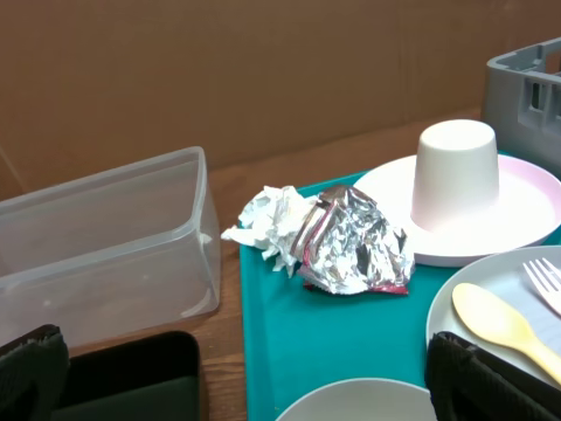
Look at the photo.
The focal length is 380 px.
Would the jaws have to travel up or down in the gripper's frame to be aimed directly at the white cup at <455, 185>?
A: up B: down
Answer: B
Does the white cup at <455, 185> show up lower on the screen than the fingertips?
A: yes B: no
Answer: B
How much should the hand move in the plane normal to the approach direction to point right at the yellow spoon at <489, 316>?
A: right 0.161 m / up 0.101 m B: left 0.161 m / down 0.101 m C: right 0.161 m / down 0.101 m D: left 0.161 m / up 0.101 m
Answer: C
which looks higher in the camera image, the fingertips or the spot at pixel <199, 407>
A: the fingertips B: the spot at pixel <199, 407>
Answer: A
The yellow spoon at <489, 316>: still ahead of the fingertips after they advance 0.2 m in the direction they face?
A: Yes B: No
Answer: B
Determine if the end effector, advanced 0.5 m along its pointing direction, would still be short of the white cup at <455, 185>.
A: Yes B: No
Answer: B
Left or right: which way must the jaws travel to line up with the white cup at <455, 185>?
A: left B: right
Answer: B
